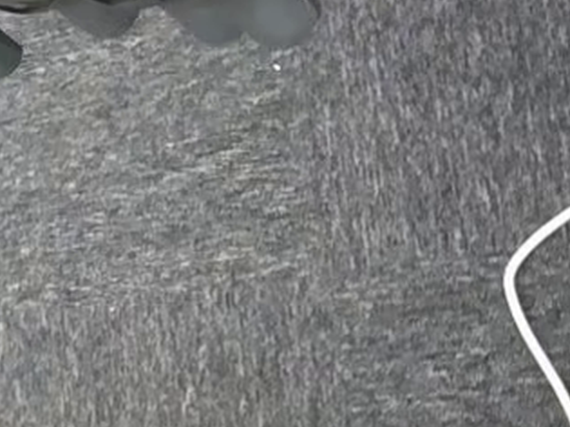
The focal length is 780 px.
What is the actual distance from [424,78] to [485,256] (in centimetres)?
14.4

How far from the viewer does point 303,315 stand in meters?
0.633

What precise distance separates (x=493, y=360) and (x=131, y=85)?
376 millimetres

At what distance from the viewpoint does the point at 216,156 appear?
67.2 centimetres

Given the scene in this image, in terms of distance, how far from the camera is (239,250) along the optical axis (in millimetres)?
654

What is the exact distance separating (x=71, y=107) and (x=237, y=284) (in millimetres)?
233

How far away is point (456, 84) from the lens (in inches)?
25.08

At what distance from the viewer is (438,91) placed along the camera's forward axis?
2.097 ft

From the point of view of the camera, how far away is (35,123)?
0.720m

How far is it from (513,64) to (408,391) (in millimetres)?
254

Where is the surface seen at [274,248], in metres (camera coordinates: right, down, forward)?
(-0.011, 0.029, 0.648)

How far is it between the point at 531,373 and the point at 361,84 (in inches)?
9.92

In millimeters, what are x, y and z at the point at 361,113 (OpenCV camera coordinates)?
(56, -78, 650)

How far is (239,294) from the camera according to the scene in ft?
2.125

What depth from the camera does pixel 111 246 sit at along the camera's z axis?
681 millimetres

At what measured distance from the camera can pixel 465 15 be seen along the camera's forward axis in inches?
25.38

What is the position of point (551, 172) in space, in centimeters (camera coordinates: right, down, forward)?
(18.5, -2.7, 61.2)

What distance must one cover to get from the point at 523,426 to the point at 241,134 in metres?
0.309
